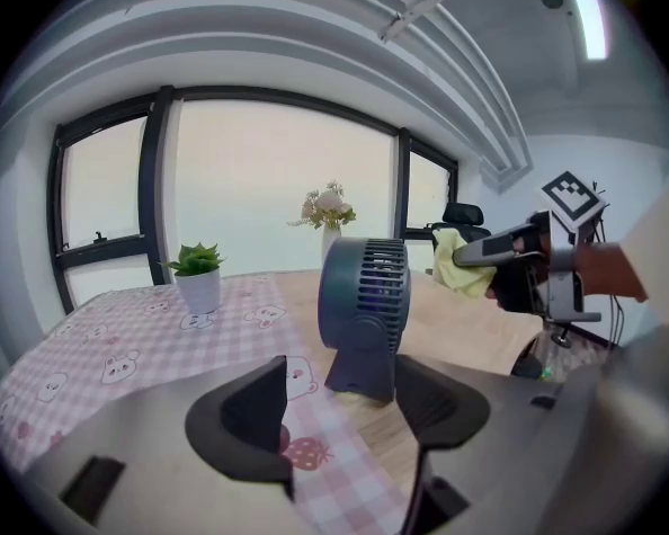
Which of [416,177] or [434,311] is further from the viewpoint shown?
[416,177]

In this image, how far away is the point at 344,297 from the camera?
15.4 cm

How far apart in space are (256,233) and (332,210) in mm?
668

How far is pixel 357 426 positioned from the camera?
14.0 centimetres

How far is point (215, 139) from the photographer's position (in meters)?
0.740

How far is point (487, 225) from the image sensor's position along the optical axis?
1.815 metres

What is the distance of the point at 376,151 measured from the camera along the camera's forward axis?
3.925 feet

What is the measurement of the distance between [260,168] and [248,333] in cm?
98.3

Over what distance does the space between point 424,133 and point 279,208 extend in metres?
1.404

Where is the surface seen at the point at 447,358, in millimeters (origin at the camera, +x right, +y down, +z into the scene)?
(188, 152, 227)

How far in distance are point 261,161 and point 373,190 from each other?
82.8 centimetres

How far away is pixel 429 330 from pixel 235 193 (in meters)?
1.108

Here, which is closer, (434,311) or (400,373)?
(400,373)

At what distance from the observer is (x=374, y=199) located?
128.7 cm

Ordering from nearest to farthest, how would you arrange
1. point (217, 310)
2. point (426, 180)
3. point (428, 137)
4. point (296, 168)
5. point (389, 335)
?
point (389, 335) < point (217, 310) < point (296, 168) < point (428, 137) < point (426, 180)

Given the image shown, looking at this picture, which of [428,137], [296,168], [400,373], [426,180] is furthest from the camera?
[426,180]

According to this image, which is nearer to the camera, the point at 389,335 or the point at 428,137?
the point at 389,335

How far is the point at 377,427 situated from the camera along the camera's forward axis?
0.137 metres

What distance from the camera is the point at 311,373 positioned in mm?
212

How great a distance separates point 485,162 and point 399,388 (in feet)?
8.944

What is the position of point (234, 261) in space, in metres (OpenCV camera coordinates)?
(-0.606, -0.037, 0.956)

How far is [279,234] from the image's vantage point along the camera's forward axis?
1.039 m

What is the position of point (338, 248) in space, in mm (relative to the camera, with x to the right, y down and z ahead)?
(4, -20, 179)
